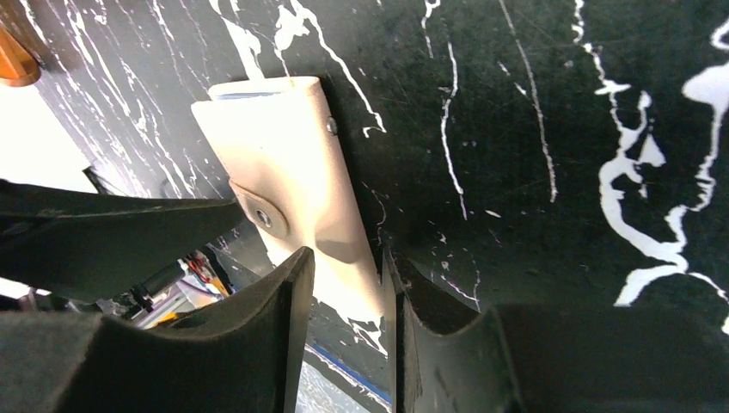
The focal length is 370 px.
1. Roughly how much farther back than the point at (683, 210) is the point at (355, 373)? Report lengths in cm.
Approximately 22.5 centimetres.
2. Roughly how much farther back than the point at (491, 28) is the point at (50, 209)? Report lengths in cm.
Approximately 3.8 centimetres.
3. Roughly how much farther back than the point at (412, 50) is the point at (126, 308)? Report lengths in cm.
Approximately 29.3 centimetres.
4. What distance separates the point at (482, 167) from the camera? Report lengths in cm.
Approximately 10.5 centimetres.
5. Find the distance between the point at (126, 308) and the point at (412, 50). Report lengths in cm.
Approximately 42.2 centimetres.
6. need distance the point at (355, 373) to the point at (491, 28)
Report lengths in cm.
Approximately 28.3 centimetres.
